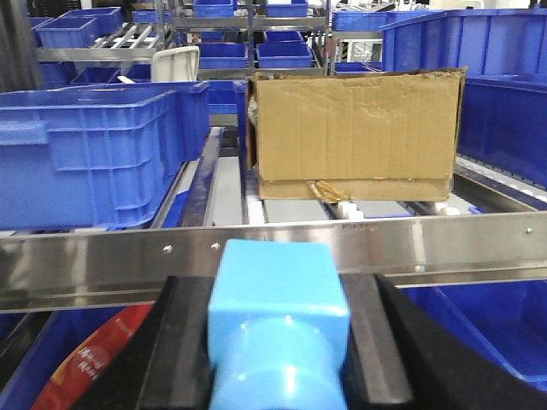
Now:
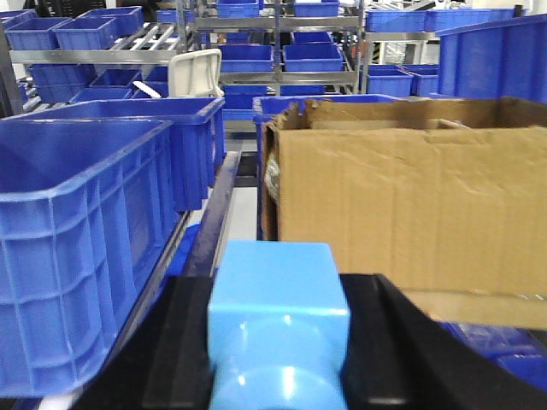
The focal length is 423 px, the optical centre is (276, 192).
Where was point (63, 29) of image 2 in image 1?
[46, 28]
